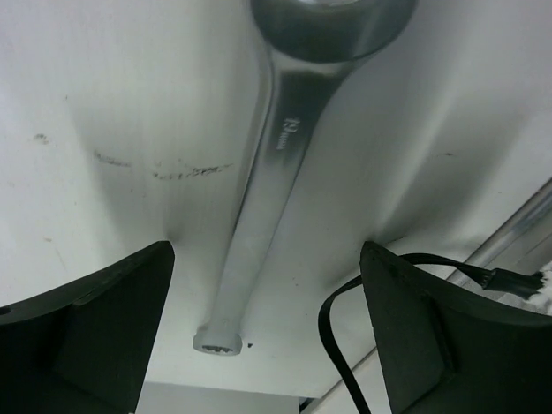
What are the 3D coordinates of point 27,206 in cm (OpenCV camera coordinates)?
(-9.6, 0.0, 13.2)

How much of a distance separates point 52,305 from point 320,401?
0.30 m

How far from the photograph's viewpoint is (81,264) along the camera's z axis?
0.531 feet

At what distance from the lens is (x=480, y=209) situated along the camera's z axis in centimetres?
12.8

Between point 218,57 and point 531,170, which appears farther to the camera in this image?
point 531,170

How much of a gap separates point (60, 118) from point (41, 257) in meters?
0.09

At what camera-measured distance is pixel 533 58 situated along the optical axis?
8.6cm

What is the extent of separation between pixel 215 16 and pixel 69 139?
0.205 feet

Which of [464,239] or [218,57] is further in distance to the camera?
[464,239]

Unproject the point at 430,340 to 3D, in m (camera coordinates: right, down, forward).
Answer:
(0.036, 0.031, 0.080)

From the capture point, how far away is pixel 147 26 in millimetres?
83

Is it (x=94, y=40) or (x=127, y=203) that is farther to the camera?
(x=127, y=203)

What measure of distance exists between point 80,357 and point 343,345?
17.5cm

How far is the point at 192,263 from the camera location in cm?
15.9

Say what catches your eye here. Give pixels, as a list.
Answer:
- thin black cable [332,346]

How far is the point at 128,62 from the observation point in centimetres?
9.0

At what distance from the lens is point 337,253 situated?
0.15m

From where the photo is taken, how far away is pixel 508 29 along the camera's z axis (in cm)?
8.1
